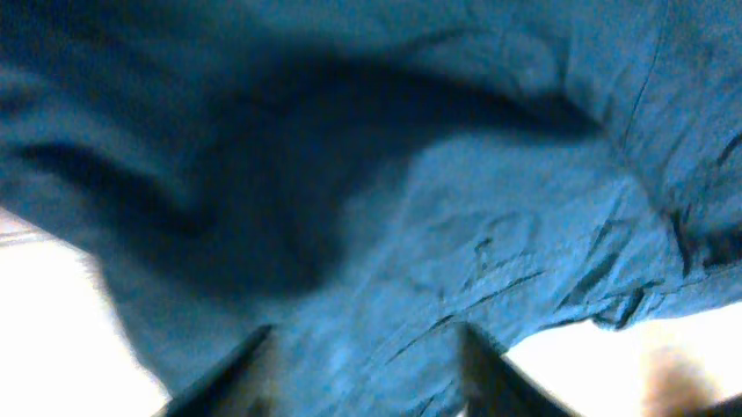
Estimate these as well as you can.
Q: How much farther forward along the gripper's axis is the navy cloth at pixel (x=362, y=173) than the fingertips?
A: Roughly 91 mm.
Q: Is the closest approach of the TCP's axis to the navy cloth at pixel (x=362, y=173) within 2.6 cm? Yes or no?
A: Yes.
